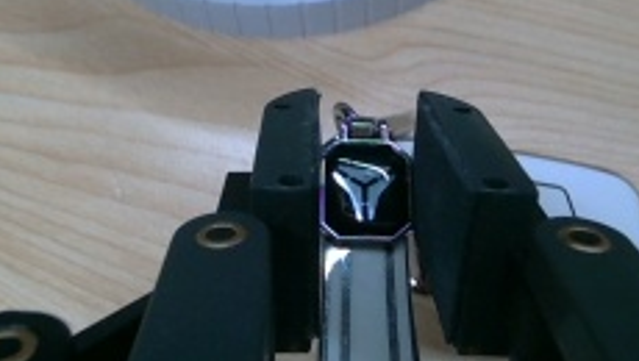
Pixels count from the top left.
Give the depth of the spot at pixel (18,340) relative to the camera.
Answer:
Depth: 2.5 in.
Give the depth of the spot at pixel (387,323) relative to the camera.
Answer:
Depth: 3.4 in.
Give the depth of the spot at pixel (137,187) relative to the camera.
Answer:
Depth: 6.7 in.
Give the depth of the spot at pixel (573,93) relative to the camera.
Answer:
Depth: 6.8 in.
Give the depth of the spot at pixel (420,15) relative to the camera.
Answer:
Depth: 7.5 in.
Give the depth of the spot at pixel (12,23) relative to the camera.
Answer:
Depth: 7.9 in.
